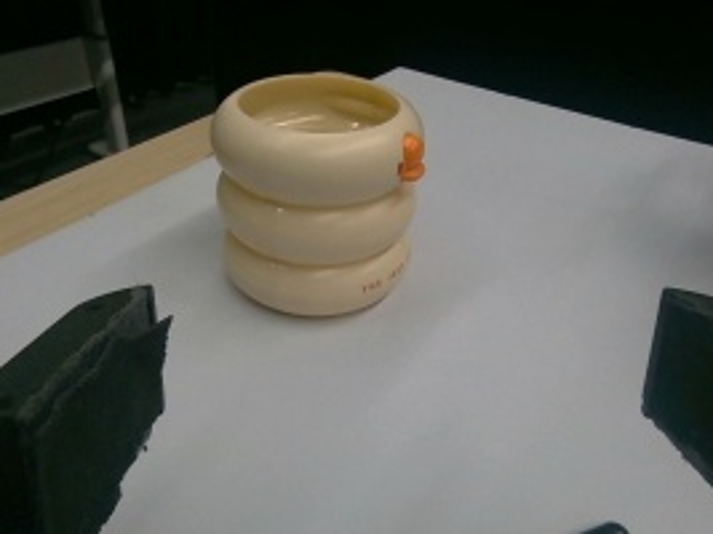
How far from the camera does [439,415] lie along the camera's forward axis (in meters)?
0.256

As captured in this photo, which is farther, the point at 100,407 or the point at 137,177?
the point at 137,177

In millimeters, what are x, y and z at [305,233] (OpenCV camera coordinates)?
(-23, -15, 268)

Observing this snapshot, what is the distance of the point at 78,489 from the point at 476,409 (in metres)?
0.217

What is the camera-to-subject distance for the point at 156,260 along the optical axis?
1.092 ft

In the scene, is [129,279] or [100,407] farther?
[129,279]

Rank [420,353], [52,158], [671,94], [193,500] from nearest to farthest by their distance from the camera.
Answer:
[193,500] < [420,353] < [671,94] < [52,158]

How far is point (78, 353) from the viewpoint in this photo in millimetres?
66

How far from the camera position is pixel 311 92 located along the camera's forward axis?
1.041 feet

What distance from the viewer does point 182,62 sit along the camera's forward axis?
215.7 cm

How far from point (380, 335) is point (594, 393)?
10.5 cm

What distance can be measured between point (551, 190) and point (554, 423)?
0.222 metres

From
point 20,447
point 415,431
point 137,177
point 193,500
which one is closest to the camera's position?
point 20,447

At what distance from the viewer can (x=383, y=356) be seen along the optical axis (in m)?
0.283

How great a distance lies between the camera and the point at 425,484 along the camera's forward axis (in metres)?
0.228

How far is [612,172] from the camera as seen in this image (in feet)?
1.513

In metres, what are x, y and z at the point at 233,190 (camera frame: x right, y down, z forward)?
(-0.059, -0.036, 0.278)

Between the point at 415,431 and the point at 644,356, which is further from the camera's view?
the point at 644,356

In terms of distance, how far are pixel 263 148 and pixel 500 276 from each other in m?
0.164

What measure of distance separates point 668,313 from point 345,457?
0.170 m

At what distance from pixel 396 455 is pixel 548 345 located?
0.107 m

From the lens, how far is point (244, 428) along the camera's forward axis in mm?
244

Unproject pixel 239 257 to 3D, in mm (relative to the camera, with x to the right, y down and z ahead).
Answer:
(-60, -5, 294)
